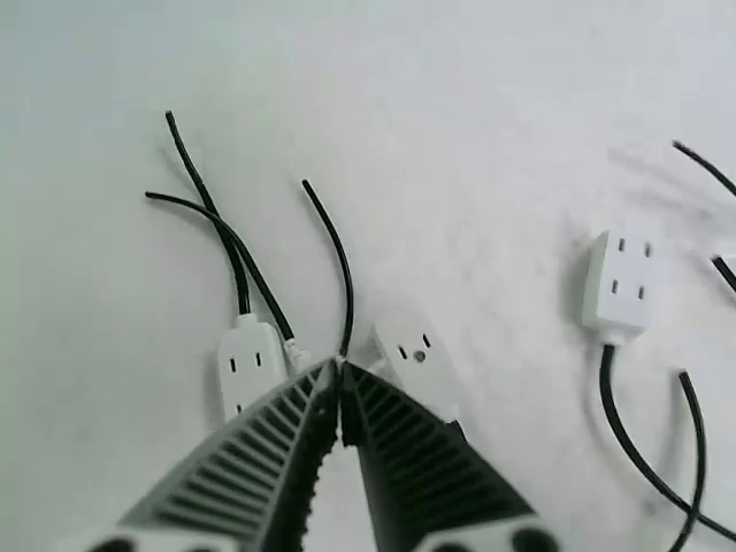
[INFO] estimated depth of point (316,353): 0.26 metres.
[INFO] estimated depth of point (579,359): 0.24 metres.
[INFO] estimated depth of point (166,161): 0.30 metres.
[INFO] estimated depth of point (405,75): 0.30 metres.
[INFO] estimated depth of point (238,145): 0.30 metres.
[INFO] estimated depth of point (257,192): 0.29 metres.
